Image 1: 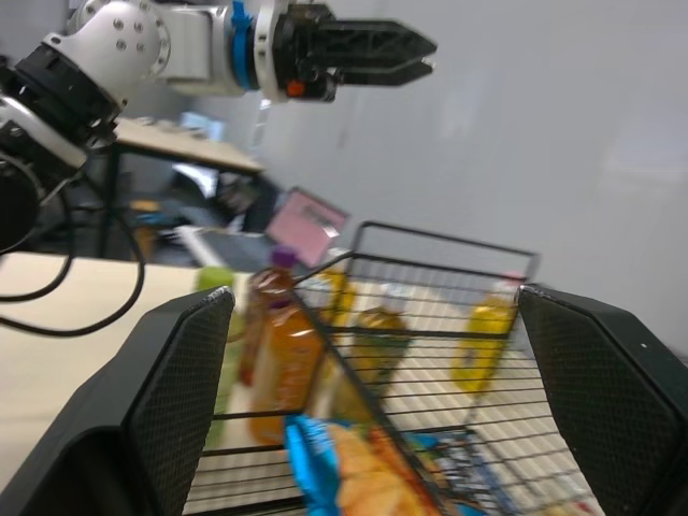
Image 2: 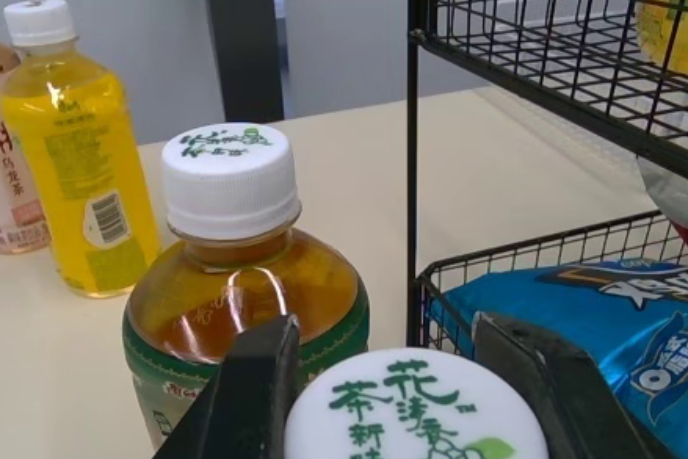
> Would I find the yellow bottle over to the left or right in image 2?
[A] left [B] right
A
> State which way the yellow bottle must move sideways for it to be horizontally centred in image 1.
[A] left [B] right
A
